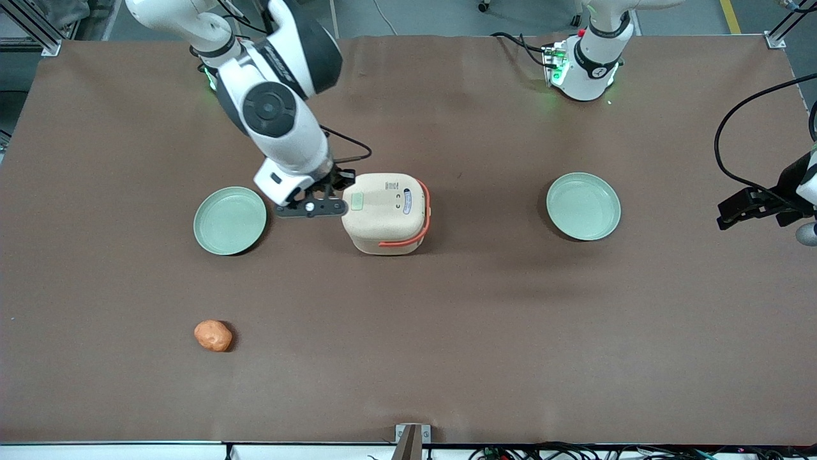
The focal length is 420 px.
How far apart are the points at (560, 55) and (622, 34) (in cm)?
24.7
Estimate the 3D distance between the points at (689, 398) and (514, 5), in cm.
228.5
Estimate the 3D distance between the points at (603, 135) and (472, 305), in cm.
64.4
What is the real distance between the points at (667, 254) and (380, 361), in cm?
79.6
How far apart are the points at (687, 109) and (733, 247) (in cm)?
43.9
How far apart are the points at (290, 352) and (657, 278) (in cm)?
95.3
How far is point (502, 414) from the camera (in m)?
0.976
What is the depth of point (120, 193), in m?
1.197
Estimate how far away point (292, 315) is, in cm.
107.0
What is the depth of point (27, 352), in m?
1.043
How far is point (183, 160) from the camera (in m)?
1.235
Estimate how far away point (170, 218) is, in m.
1.172
